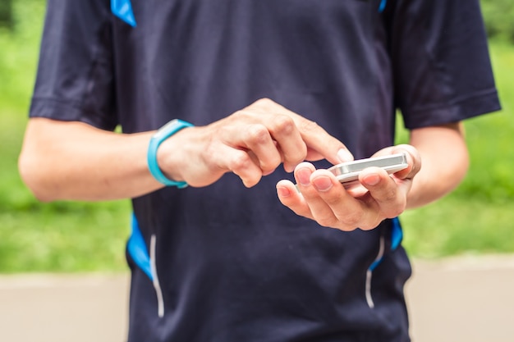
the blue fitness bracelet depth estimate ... 120.2 cm
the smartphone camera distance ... 105.7 cm
